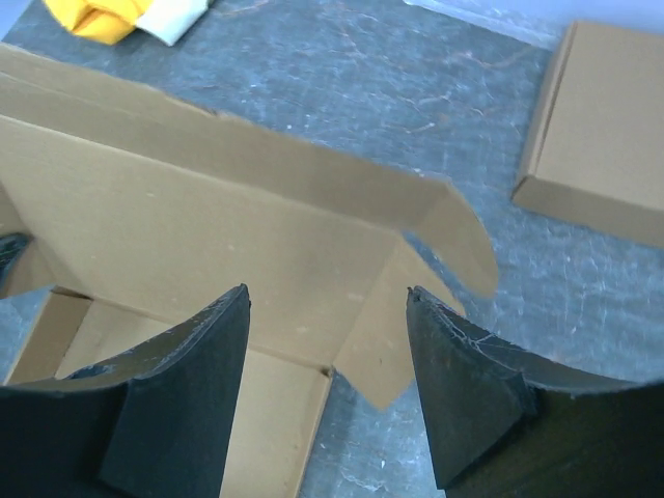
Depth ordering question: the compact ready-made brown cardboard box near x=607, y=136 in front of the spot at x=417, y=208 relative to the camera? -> No
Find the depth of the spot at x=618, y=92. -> About 38.3 cm.
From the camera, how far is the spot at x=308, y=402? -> I'd say 40.3 cm.
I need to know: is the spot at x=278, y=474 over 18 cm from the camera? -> Yes
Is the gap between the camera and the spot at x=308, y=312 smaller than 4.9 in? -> No
